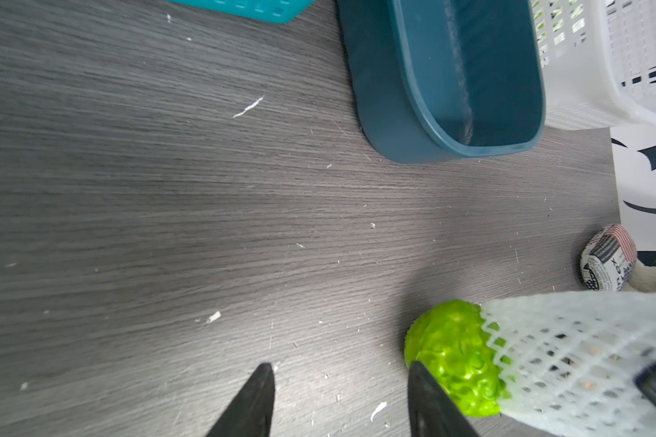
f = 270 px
To bring the bumpy green custard apple to the middle of the view, should the viewport pan left or right?
right

Which of left or right would make the claim 'the bumpy green custard apple isn't on the gripper's ___' a lie, judging by the camera view?
right

